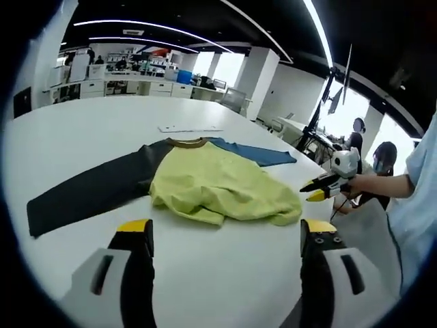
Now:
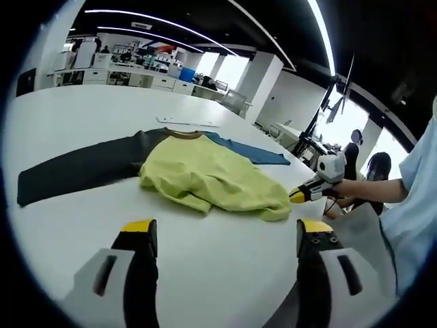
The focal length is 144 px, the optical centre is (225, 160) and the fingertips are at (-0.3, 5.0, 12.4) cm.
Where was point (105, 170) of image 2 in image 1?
[114, 192]
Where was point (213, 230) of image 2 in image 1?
[225, 241]
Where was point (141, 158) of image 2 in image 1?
[148, 176]
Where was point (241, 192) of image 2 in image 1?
[252, 200]
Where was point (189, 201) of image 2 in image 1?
[202, 216]
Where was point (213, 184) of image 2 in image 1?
[224, 196]
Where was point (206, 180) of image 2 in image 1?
[217, 193]
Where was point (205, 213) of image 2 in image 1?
[219, 226]
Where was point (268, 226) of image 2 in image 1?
[279, 231]
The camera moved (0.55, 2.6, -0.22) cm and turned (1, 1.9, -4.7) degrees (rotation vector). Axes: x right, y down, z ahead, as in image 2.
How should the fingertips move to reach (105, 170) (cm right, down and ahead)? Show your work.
In image 1: (114, 192)
Lens distortion: too large to triangulate
Depth ≈ 19.5 cm
Right of the camera ≈ -21.8 cm
Down from the camera ≈ 1.7 cm
Offset = (right, down, depth) - fingertips = (-21.8, 1.7, 19.5) - (-0.3, 5.0, 12.4) = (-21.5, -3.3, 7.1) cm
If I closed now, would that point be between the fingertips? no
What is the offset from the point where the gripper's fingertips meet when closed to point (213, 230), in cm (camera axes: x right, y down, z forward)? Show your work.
In image 1: (225, 241)
Lens distortion: too large to triangulate
Depth ≈ 21.7 cm
Right of the camera ≈ -1.9 cm
Down from the camera ≈ 11.4 cm
Offset = (right, down, depth) - fingertips = (-1.9, 11.4, 21.7) - (-0.3, 5.0, 12.4) = (-1.6, 6.4, 9.3) cm
If I closed now, would that point be between the fingertips? no
